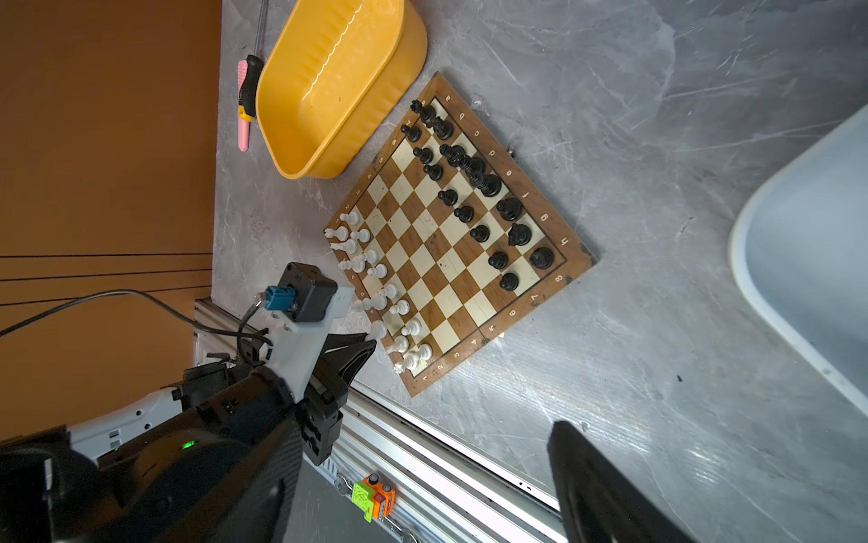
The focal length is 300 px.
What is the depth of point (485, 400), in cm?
31.9
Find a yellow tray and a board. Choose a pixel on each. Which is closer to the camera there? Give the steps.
Yellow tray: at (345, 63), depth ≈ 40.8 cm
Board: at (441, 274), depth ≈ 32.5 cm
Compare the depths: 32.5 < 40.8
Closer to the camera: board
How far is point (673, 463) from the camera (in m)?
0.235
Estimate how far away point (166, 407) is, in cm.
37.5
